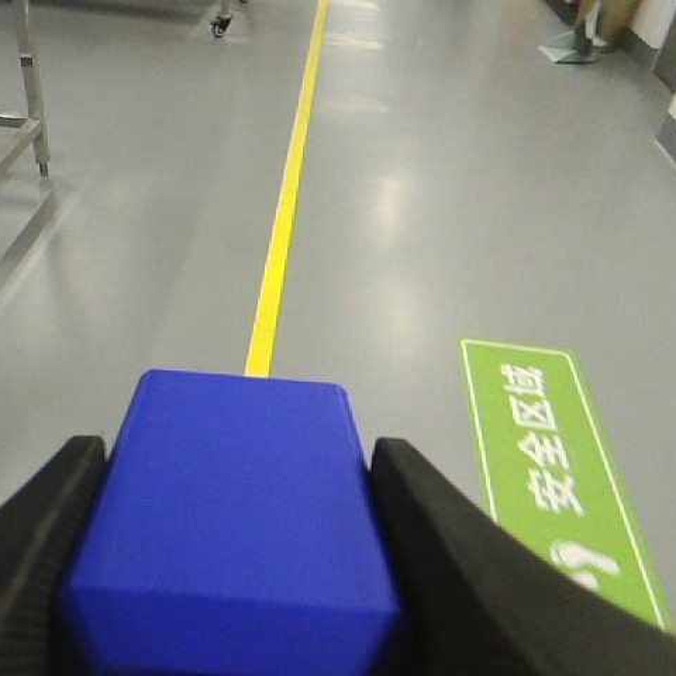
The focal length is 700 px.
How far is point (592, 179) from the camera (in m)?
2.563
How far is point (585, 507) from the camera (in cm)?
138.3
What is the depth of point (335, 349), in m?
1.714
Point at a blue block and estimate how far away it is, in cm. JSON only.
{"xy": [231, 556], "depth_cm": 10.8}
